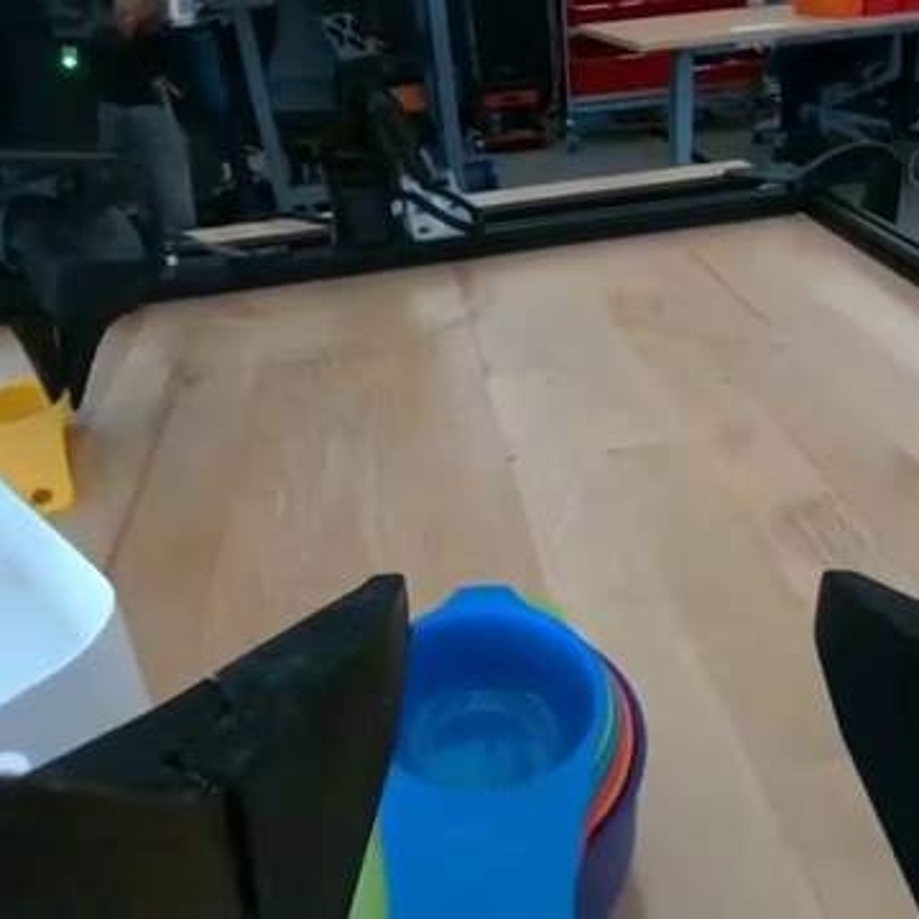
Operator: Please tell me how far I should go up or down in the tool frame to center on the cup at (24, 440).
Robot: 8.8 cm down
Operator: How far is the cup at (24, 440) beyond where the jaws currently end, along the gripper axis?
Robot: 32.7 cm
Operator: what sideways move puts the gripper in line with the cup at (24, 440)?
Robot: 28.7 cm to the left
